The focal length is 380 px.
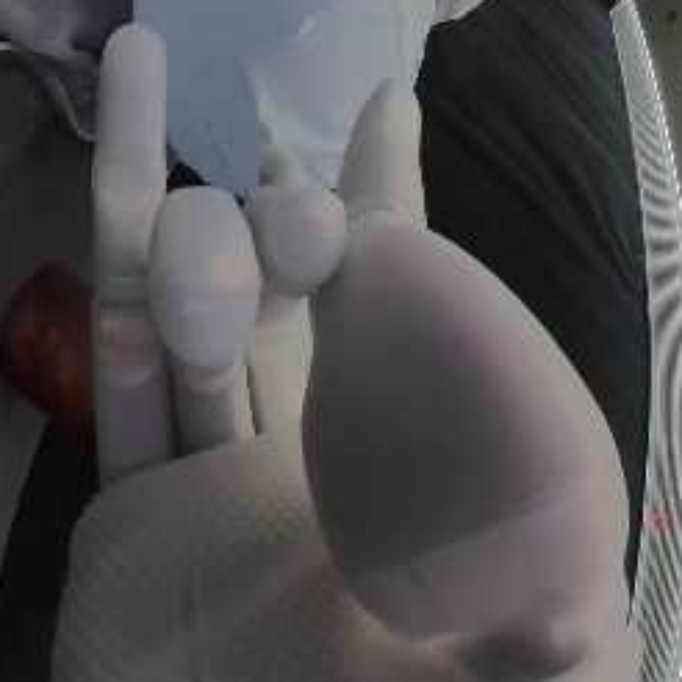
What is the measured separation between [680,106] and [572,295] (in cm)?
119.3

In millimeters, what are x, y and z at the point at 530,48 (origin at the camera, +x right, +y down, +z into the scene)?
(772, -922, 1170)

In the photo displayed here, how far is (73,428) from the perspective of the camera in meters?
0.215

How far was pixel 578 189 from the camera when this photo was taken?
1.104m

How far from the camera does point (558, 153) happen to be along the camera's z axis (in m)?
1.097

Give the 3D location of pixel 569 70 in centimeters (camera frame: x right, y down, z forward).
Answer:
(101.9, -91.9, 125.1)

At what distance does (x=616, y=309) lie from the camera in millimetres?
1072

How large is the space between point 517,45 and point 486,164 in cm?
59.7

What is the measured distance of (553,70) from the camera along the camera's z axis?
1.196m

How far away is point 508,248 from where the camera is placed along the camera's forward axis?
3.084 feet

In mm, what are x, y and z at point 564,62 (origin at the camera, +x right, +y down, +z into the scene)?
(995, -951, 1249)

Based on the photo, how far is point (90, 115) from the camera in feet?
0.569

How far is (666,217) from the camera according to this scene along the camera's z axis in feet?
3.792

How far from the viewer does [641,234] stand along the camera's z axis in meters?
1.220
